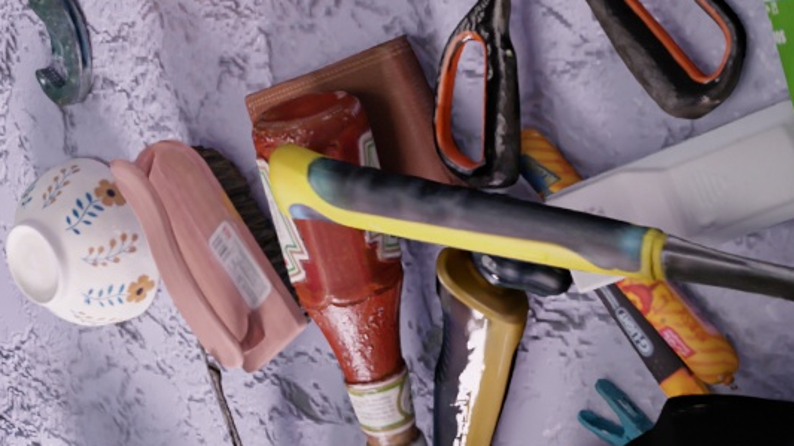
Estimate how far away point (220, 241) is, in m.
0.76
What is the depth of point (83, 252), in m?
0.87
